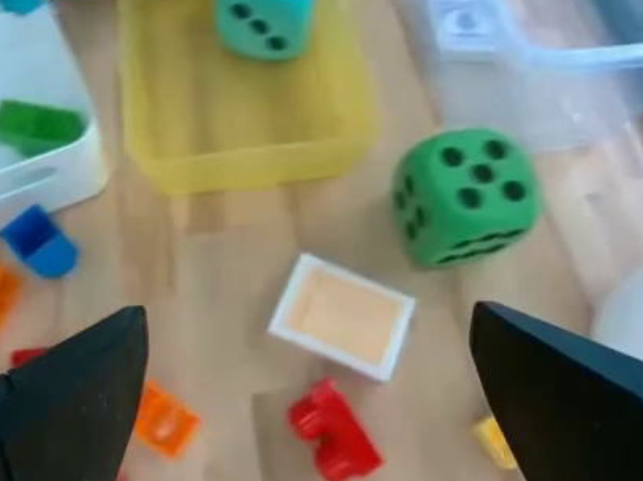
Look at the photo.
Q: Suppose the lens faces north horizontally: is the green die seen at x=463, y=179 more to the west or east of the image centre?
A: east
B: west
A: A
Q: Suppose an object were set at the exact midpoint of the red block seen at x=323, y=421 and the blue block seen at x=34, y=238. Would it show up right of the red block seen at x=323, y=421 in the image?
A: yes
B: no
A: B
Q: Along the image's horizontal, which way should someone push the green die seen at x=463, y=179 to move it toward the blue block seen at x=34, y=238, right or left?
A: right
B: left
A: B
